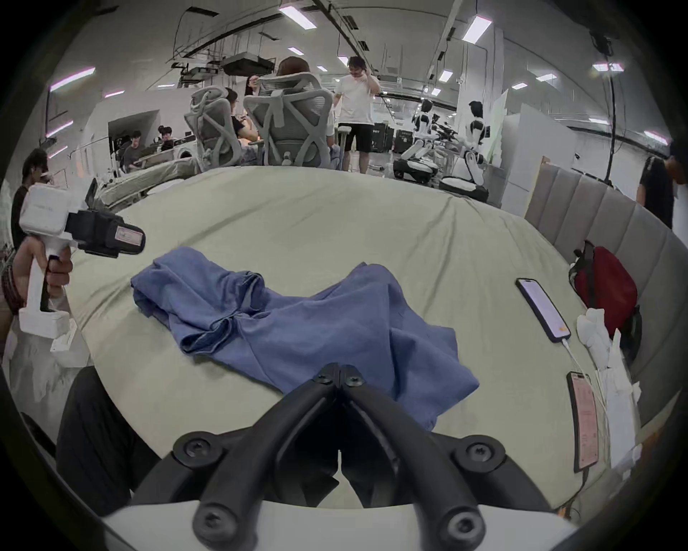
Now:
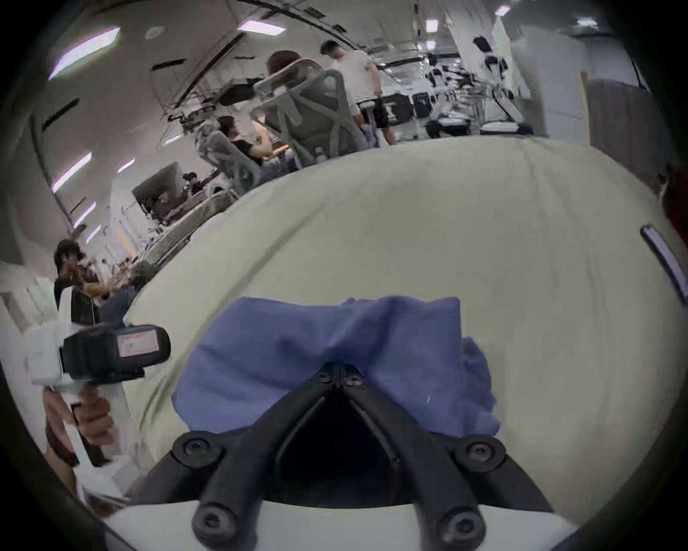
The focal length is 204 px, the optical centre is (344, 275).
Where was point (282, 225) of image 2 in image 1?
[235, 208]
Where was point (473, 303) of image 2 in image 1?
[330, 276]
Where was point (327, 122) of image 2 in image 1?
[303, 133]
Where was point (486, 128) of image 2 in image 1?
[446, 182]
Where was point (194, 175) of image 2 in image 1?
[169, 131]
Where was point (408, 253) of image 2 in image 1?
[307, 245]
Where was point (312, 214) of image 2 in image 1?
[259, 207]
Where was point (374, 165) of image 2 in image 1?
[325, 183]
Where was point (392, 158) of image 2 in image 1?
[343, 182]
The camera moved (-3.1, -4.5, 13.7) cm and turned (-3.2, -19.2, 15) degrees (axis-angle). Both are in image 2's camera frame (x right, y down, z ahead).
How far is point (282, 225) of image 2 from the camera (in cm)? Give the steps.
Match in image 1: (235, 208)
Lens distortion: too large to triangulate
Depth by eye ≈ 41.2 cm
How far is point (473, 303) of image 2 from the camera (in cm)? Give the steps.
Match in image 1: (330, 276)
Lens distortion: too large to triangulate
Depth by eye ≈ 14.4 cm
